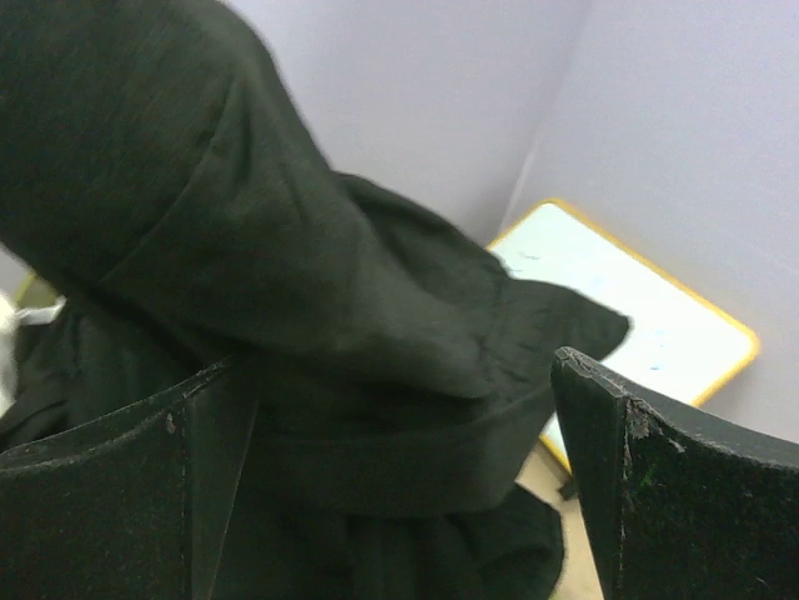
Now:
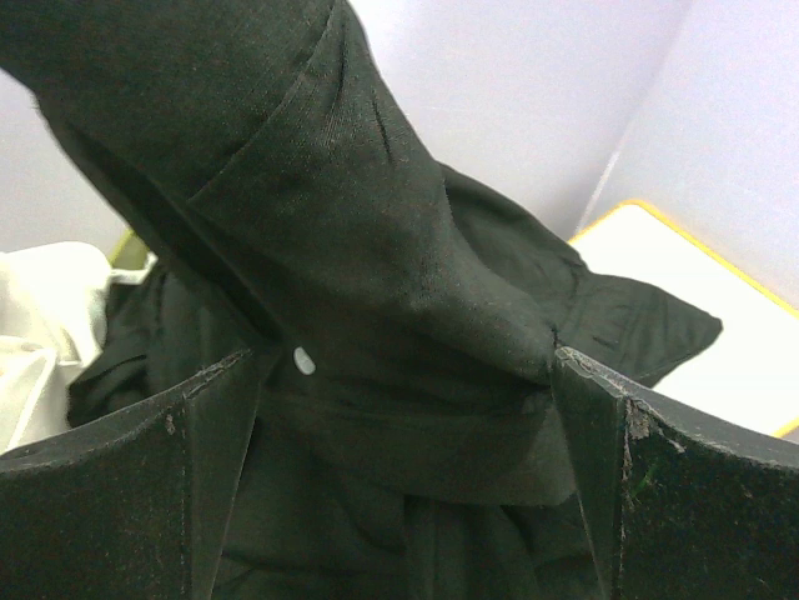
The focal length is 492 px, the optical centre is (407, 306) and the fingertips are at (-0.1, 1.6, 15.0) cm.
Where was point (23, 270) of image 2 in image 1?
out of view
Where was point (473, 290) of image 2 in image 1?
[398, 323]
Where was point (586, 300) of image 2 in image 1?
[508, 307]
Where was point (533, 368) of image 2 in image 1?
[461, 383]
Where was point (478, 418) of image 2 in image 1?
[415, 433]
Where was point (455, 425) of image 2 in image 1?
[393, 442]
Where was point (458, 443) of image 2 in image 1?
[398, 459]
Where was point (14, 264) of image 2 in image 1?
out of view
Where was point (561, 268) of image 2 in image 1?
[484, 276]
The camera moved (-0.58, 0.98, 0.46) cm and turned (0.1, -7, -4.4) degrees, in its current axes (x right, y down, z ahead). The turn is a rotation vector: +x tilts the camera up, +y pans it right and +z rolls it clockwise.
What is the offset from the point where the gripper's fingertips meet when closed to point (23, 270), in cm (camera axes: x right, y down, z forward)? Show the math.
Same point in image 1: out of view, so can't triangulate
Depth by eye ≈ 24.7 cm
Right of the camera ≈ -19.6 cm
Down from the camera ≈ -1.8 cm
Offset = (right, down, depth) - fingertips = (-19.6, -1.8, 24.7) - (-0.1, 1.6, 15.0) = (-19.5, -3.4, 9.7) cm
If I closed now, would that point be between the fingertips? no
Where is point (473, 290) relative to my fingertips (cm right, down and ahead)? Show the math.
Same point in image 1: (398, 323)
Lens distortion: small
Without the rotation = (398, 323) rotated by (-0.1, 7, 4.4) degrees = (457, 326)
Disparity in y = 326 - 290 = 36 px
Pixels from centre = 326 - 306 = 20 px
Depth = (focal length · move down - pixels from centre · move ahead) / disparity = (492 · 0.98 - 20 · 0.46) / 36 = (482.16 - 9.2) / 36 = 472.96 / 36 = 13.1 cm
Right of the camera = (x - centre x) · depth / focal length = (473 - 407) · 13.1 / 492 = 1.8 cm
Down from the camera = (y - centre y) · depth / focal length = (290 - 306) · 13.1 / 492 = -0.4 cm
Offset = (right, down, depth) - fingertips = (1.8, -0.4, 13.1) - (-0.1, 1.6, 15.0) = (1.9, -2.0, -1.9) cm
If I closed now, would that point be between the fingertips? no
